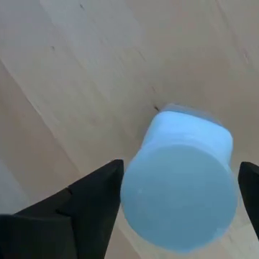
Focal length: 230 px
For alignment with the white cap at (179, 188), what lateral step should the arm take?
Should be 4 millimeters to the left.
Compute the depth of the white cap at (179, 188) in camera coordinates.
Around 74 millimeters.
